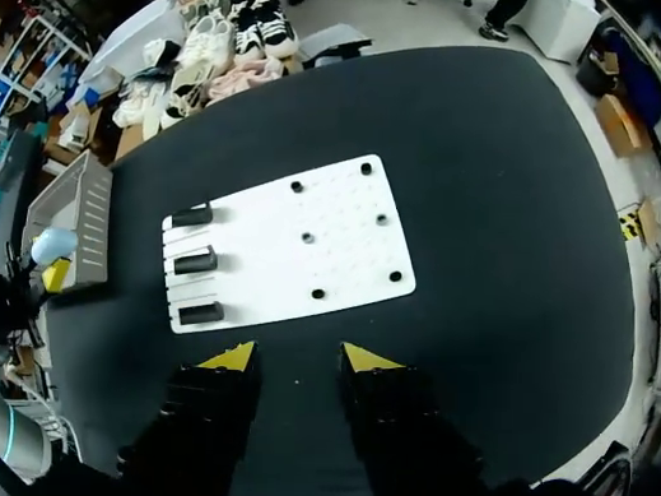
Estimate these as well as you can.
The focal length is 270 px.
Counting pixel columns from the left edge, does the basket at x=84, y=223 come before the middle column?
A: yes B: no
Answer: A
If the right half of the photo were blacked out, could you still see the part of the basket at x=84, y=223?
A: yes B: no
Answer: A
